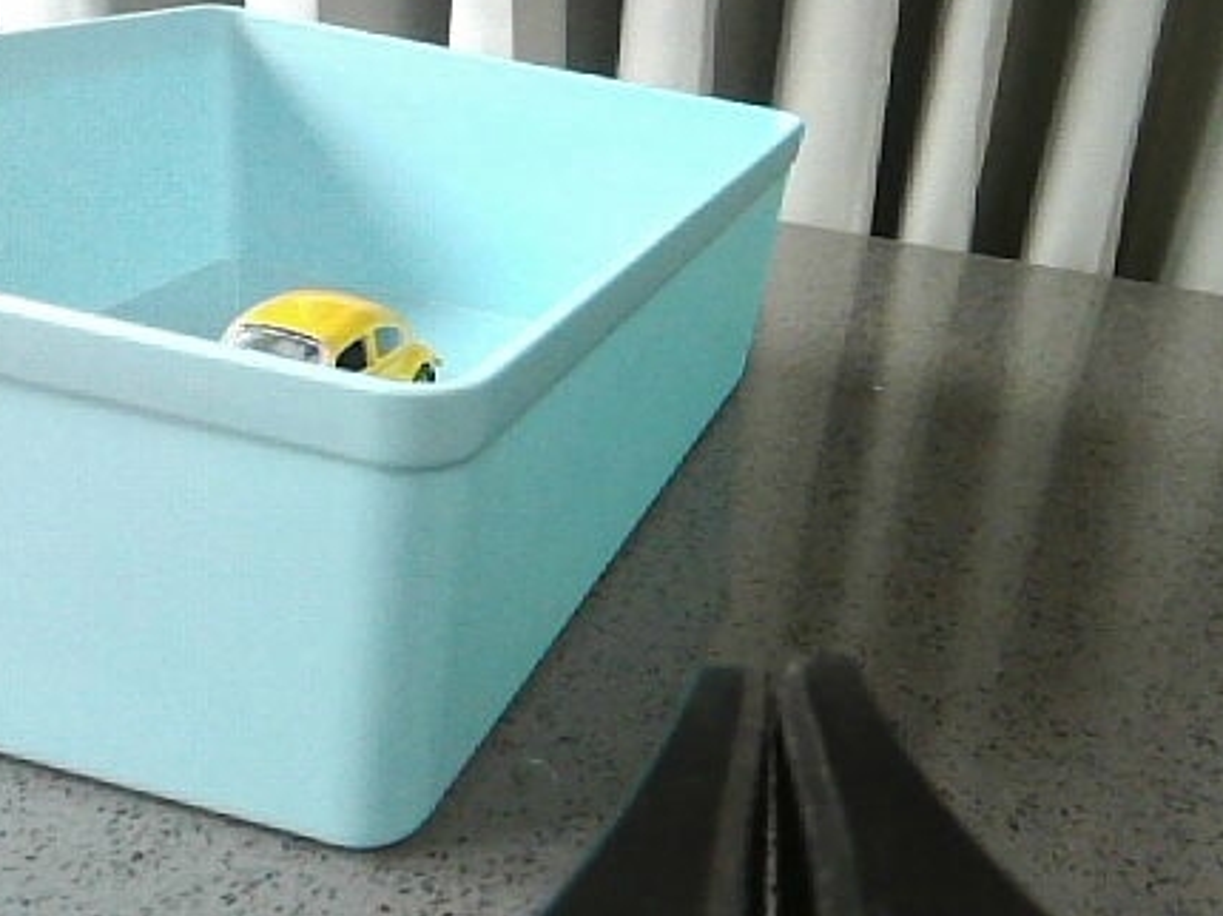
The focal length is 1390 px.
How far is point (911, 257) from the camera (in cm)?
74.6
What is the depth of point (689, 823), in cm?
8.7
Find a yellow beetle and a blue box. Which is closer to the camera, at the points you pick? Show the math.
Yellow beetle: at (334, 328), depth ≈ 40.7 cm
Blue box: at (226, 578), depth ≈ 24.4 cm
Depths: 24.4 < 40.7
Closer to the camera: blue box
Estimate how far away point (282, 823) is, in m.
0.269
